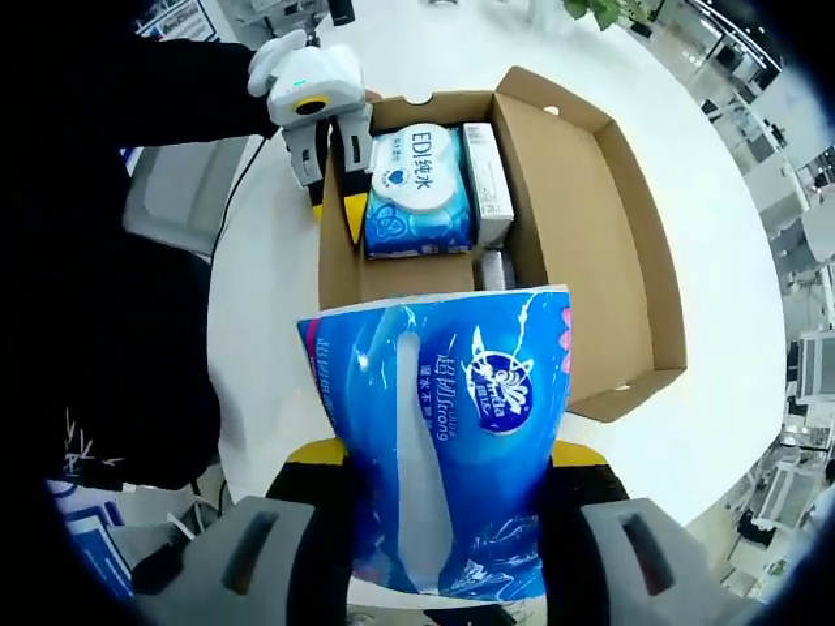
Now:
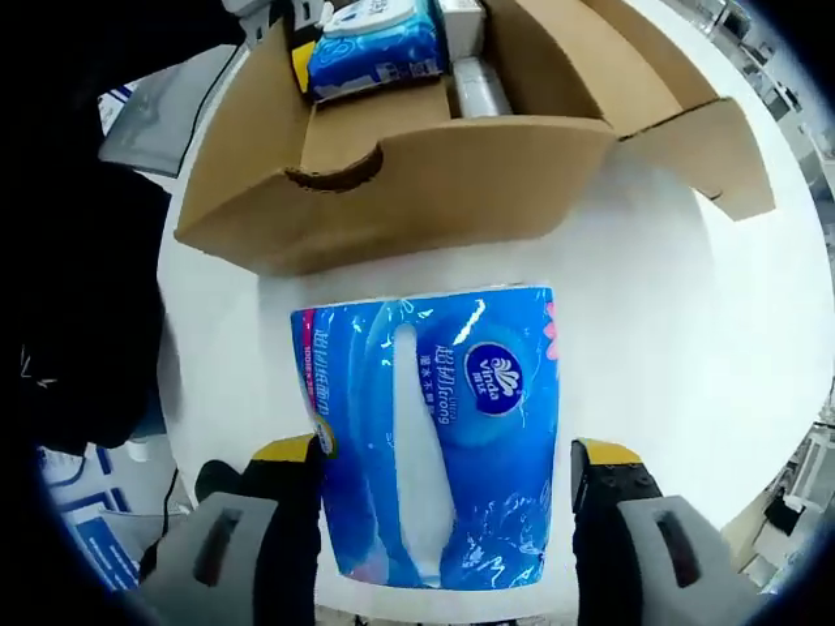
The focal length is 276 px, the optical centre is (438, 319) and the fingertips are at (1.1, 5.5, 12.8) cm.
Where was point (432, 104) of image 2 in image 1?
[460, 281]
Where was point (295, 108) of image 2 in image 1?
[350, 261]
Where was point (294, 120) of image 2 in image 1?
[351, 275]
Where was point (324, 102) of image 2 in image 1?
[374, 259]
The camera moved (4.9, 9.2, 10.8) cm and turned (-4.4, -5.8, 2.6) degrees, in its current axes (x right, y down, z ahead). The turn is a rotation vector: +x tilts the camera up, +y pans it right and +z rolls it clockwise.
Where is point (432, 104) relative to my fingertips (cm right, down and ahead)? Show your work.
In image 1: (460, 281)
Lens distortion: too large to triangulate
Depth: about 14.9 cm
Right of the camera: about -0.5 cm
Down from the camera: about -15.0 cm
From the fingertips = (right, down, depth) - fingertips = (-0.5, -15.0, 14.9) - (1.1, 5.5, 12.8) = (-1.6, -20.5, 2.1) cm
Would closing now pinch that exact spot? no
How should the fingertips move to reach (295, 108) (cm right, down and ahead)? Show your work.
In image 1: (350, 261)
Lens distortion: too large to triangulate
Depth: about 14.3 cm
Right of the camera: about -11.0 cm
Down from the camera: about -16.2 cm
From the fingertips = (right, down, depth) - fingertips = (-11.0, -16.2, 14.3) - (1.1, 5.5, 12.8) = (-12.1, -21.7, 1.5) cm
Would closing now pinch that exact spot? no
